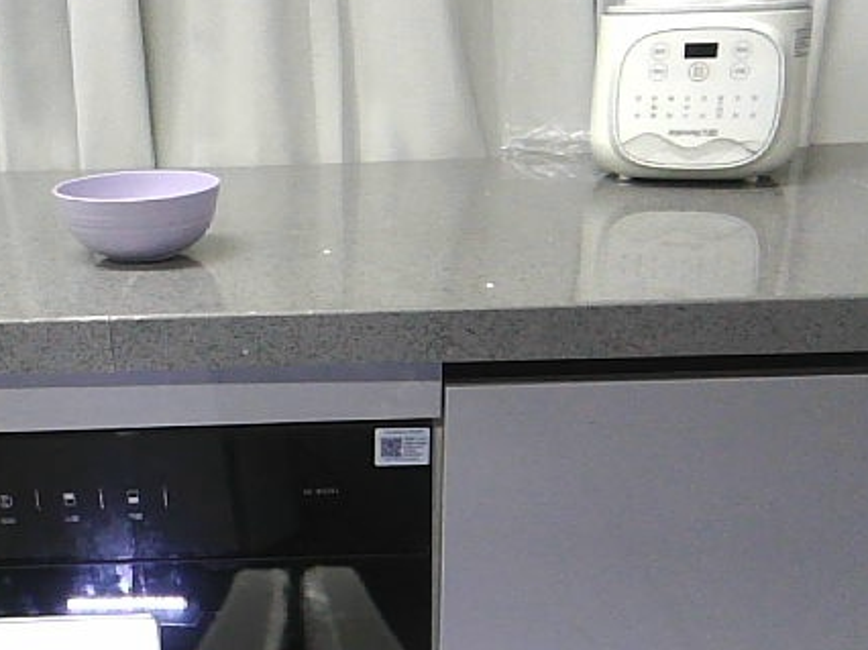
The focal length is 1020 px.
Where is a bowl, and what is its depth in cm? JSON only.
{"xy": [139, 214], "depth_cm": 76.3}
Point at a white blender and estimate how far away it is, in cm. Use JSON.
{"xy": [703, 15], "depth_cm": 96.6}
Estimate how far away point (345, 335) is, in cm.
68.1
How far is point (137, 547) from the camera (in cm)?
76.5
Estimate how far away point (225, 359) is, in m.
0.689
